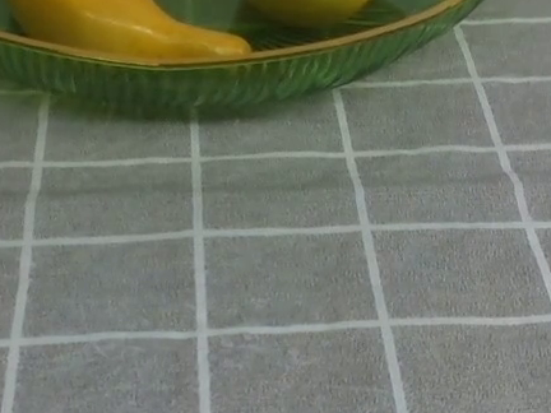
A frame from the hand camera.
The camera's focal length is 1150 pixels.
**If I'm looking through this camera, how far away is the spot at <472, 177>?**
Maybe 34.9 centimetres.

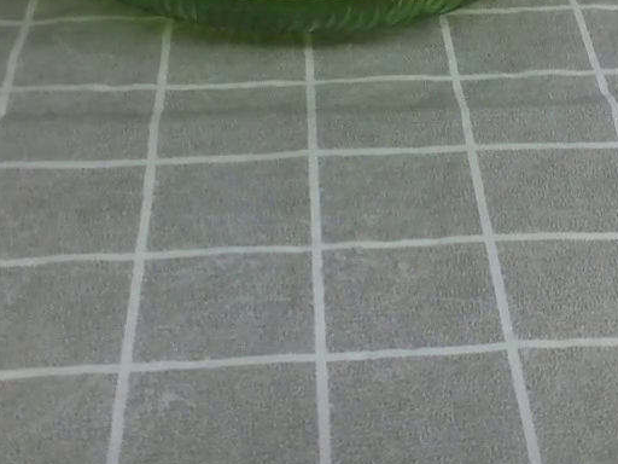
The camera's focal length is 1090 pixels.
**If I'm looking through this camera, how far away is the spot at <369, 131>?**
Maybe 33.4 centimetres.

